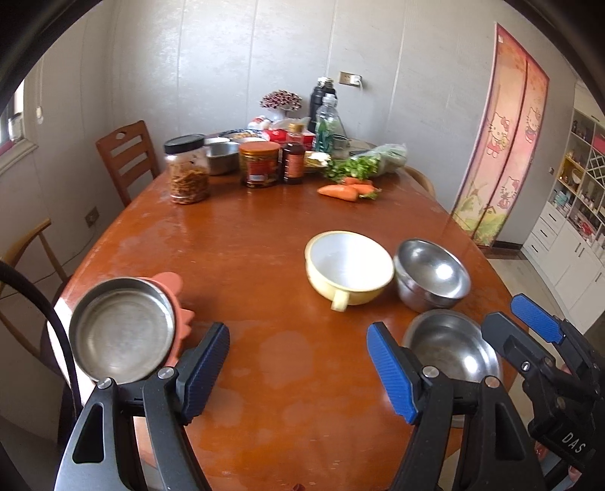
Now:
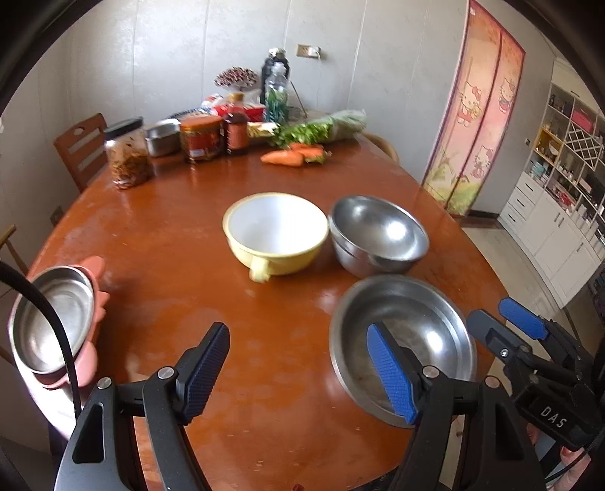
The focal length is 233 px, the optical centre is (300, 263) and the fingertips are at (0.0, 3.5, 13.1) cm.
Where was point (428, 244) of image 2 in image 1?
[470, 285]
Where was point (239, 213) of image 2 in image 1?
[316, 247]
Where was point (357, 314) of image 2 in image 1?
[416, 341]
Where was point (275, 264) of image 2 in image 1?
[353, 296]
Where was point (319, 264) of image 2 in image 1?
[382, 297]
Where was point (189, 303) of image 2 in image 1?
[271, 325]
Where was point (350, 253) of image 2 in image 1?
[411, 289]
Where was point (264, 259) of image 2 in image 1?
[346, 292]
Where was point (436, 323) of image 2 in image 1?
[472, 350]
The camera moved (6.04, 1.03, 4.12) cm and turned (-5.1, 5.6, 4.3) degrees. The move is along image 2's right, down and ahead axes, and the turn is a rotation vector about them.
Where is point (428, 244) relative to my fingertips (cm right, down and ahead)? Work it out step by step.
Same point in image 1: (470, 285)
Lens distortion: too large to triangulate
Depth ≈ 22.8 cm
Right of the camera ≈ 14.1 cm
Down from the camera ≈ -2.2 cm
Offset = (right, down, depth) − fingertips = (14.1, -2.2, 22.8) − (0.0, 3.5, 13.1) = (14.1, -5.7, 9.7) cm
Between the fingers? no
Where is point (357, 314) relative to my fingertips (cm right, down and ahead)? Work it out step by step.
Same point in image 1: (416, 341)
Lens distortion: too large to triangulate
Depth ≈ 19.8 cm
Right of the camera ≈ 5.0 cm
Down from the camera ≈ 4.5 cm
Offset = (right, down, depth) − fingertips = (5.0, 4.5, 19.8) − (0.0, 3.5, 13.1) = (5.0, 1.0, 6.7) cm
Between the fingers? no
